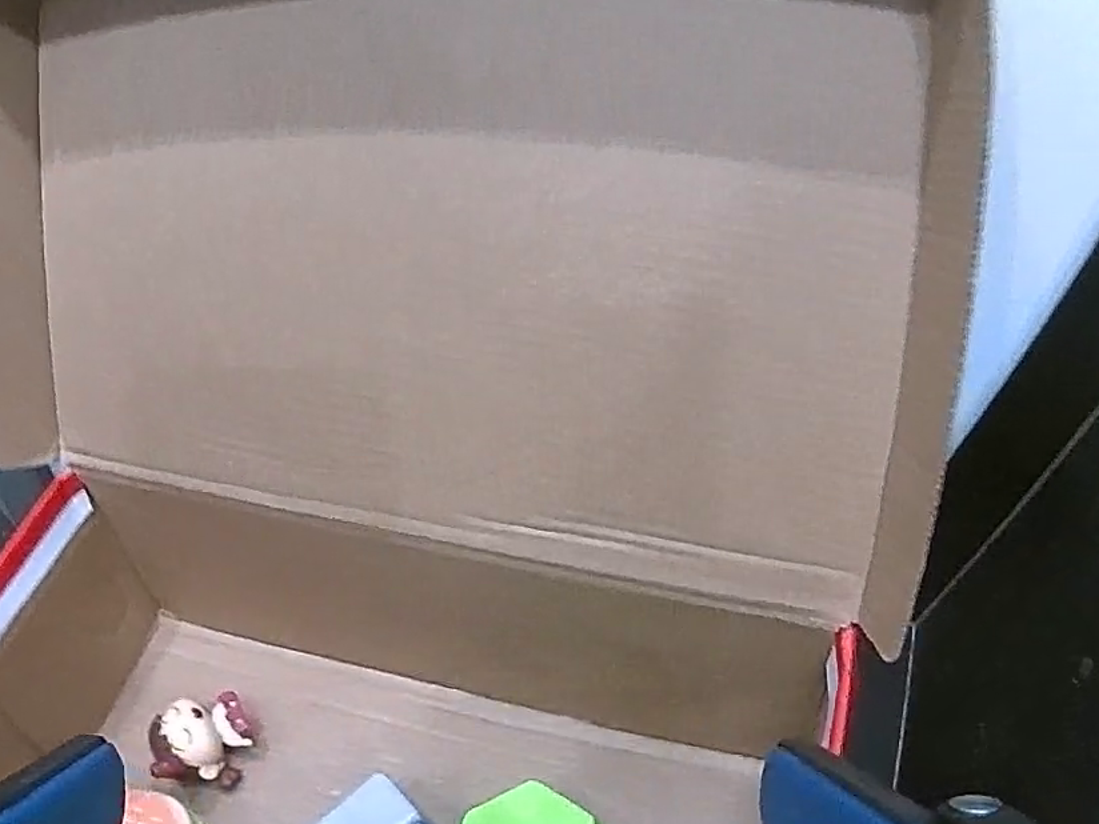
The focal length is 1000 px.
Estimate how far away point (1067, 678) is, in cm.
25.3
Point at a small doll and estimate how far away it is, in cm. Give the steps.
Pixel: (192, 740)
Opposite edges: (150, 727), (253, 744)
Size in the image = √((253 - 150)² + (744 - 727)²) = 104 px
Physical size ≈ 4.3 cm
Depth = focal length · physical size / size in the image = 1000 · 4.3 / 104 = 41.3 cm
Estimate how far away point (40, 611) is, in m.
0.388
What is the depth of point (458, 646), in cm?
38.2
